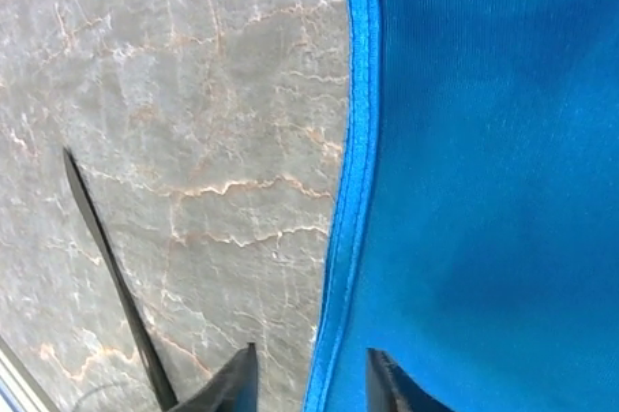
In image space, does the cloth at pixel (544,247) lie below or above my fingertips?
Above
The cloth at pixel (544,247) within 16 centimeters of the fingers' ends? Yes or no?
Yes
